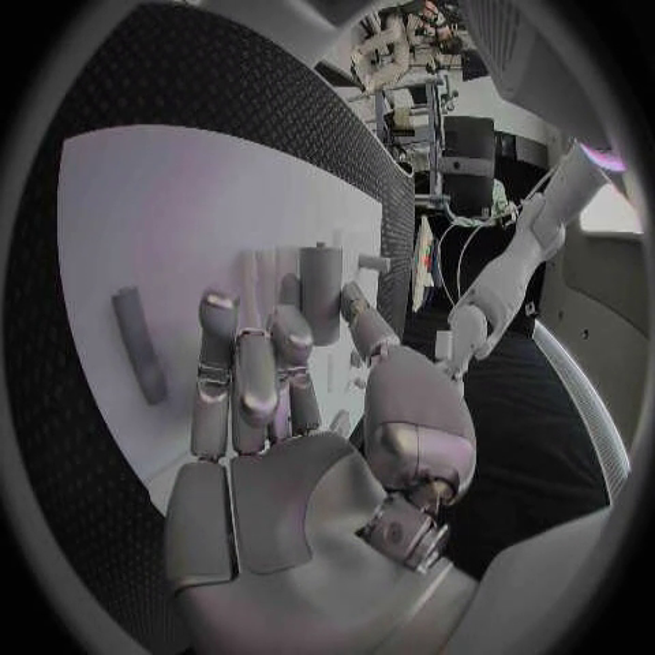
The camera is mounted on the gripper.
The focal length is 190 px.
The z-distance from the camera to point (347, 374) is 283 mm.
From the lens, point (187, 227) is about 84 mm away.
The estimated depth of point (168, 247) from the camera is 77 mm.
